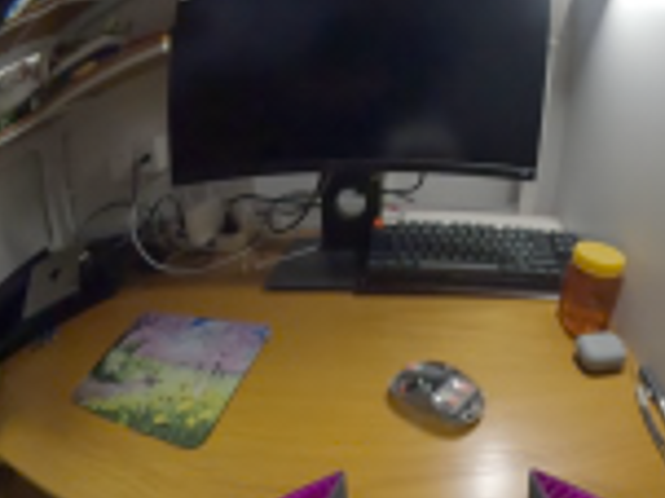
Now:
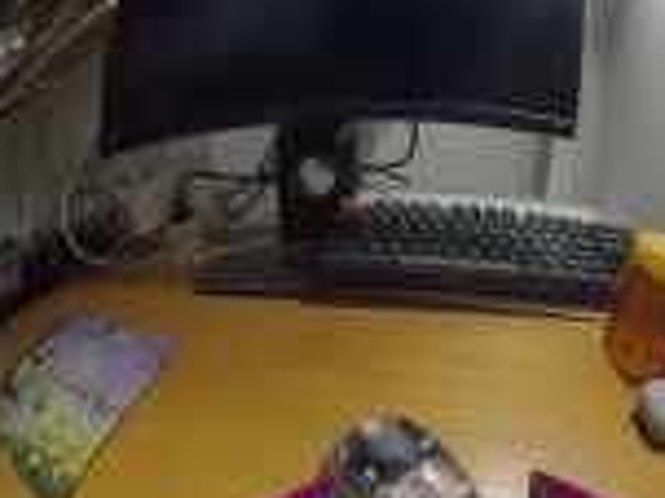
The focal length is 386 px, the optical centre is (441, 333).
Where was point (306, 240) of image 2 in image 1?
[343, 249]
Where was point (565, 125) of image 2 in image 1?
[528, 173]
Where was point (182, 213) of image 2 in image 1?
[231, 227]
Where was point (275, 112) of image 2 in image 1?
[332, 163]
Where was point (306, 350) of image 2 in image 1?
[366, 325]
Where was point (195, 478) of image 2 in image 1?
[314, 402]
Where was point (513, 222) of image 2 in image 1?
[494, 235]
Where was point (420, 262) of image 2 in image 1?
[434, 266]
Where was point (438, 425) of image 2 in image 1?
[457, 362]
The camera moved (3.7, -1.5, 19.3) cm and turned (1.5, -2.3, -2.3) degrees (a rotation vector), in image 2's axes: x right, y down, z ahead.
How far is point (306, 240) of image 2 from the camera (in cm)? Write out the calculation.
Match in image 1: (343, 249)
Lens distortion: too large to triangulate
Estimated depth ≈ 47.0 cm
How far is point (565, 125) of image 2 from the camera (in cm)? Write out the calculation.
Match in image 1: (528, 173)
Lens distortion: too large to triangulate
Estimated depth ≈ 30.4 cm
